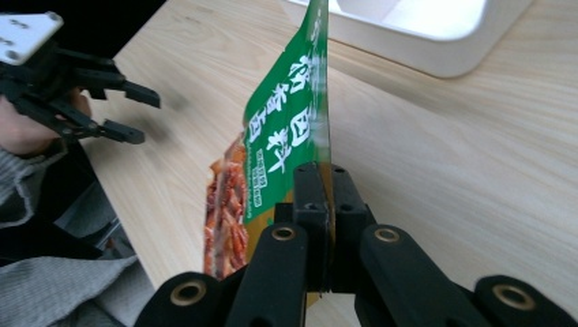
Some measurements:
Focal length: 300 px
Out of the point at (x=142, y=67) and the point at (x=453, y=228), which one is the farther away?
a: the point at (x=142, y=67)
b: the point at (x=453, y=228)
a
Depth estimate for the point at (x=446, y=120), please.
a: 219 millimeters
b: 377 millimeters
a
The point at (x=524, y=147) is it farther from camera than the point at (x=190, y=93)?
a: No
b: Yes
a
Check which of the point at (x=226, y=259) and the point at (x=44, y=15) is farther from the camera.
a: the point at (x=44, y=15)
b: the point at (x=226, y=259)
a
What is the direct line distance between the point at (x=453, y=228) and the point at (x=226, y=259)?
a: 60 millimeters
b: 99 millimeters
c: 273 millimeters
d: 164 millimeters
d
